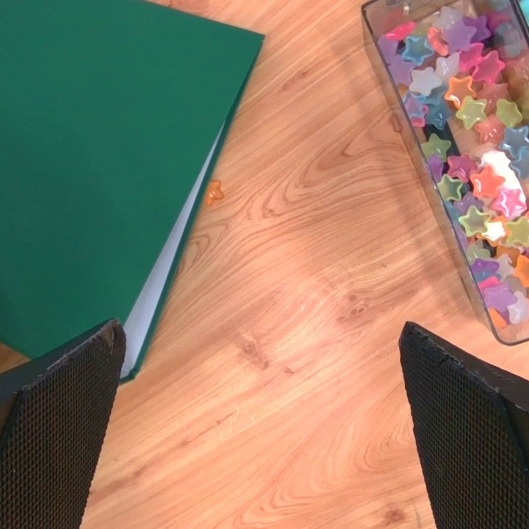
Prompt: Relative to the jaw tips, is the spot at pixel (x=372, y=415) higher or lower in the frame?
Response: lower

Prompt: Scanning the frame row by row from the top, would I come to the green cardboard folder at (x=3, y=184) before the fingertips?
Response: yes

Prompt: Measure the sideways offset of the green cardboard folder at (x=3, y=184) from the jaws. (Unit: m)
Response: 0.20 m left

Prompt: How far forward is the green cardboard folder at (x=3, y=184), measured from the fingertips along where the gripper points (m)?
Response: 0.20 m

